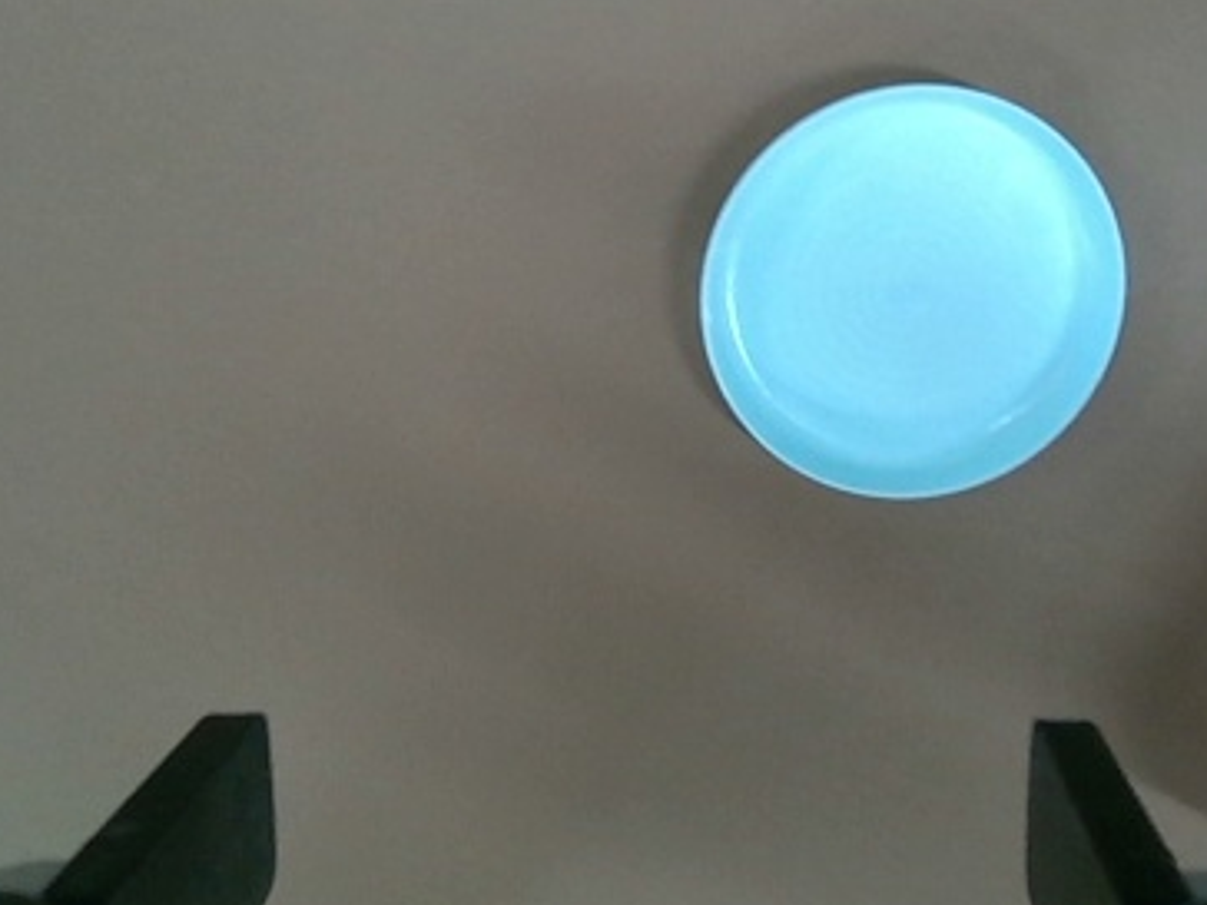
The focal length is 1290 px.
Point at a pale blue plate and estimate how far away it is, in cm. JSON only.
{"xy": [913, 260], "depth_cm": 56.8}
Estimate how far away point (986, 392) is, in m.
0.586
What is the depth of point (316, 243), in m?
0.552
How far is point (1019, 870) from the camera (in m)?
0.668
